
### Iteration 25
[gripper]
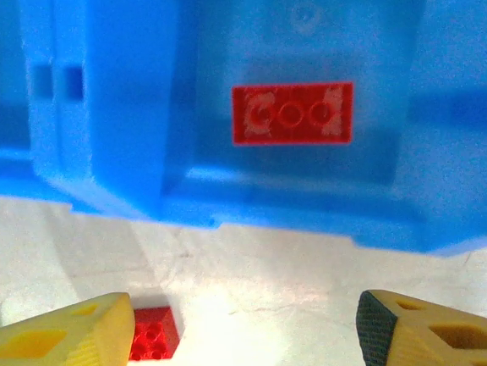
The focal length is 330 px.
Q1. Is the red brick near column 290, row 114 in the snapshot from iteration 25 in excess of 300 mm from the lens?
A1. No


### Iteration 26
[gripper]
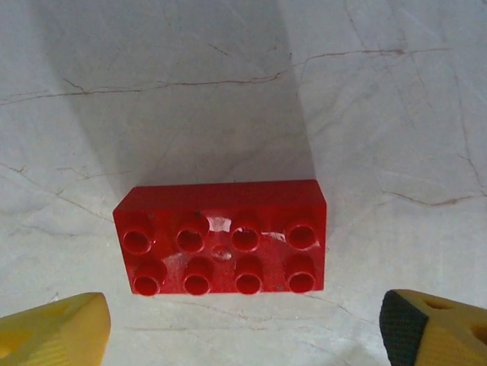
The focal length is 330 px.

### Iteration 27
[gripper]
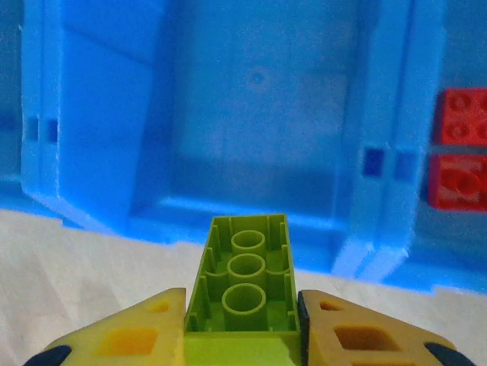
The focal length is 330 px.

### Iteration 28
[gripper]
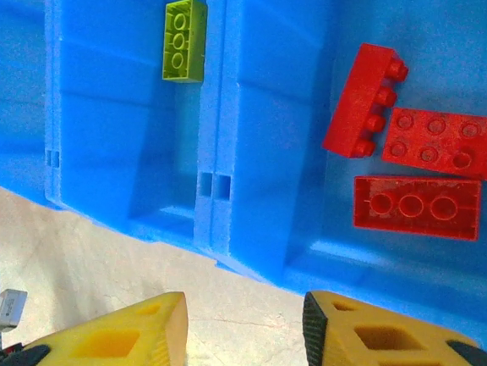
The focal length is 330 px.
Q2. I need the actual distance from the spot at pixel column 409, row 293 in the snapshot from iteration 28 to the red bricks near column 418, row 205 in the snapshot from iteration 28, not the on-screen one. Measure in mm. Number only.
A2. 48

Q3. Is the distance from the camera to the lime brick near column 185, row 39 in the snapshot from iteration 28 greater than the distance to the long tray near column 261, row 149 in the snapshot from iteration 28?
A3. Yes

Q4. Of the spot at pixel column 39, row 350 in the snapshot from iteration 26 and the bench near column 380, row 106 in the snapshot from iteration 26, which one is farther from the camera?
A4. bench near column 380, row 106 in the snapshot from iteration 26

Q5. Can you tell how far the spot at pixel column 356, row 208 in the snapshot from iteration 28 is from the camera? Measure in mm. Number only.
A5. 206

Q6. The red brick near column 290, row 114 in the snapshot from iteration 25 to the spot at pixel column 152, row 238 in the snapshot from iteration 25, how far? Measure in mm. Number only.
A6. 133

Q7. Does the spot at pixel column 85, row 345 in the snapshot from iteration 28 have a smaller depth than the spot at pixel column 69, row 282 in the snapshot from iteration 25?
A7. Yes

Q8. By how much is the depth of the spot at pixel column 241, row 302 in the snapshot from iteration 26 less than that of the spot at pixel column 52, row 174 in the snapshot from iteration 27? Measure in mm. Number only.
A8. 25

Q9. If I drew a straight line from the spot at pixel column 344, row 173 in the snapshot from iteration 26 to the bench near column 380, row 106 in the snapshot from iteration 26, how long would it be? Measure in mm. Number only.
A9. 23

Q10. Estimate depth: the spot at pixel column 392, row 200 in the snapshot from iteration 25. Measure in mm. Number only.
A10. 190

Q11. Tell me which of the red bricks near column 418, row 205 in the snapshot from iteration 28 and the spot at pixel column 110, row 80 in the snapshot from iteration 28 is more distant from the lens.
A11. spot at pixel column 110, row 80 in the snapshot from iteration 28

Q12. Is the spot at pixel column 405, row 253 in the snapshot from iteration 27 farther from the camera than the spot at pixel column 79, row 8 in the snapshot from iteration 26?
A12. Yes

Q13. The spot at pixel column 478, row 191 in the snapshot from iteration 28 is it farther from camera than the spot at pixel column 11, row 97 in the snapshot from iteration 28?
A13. No

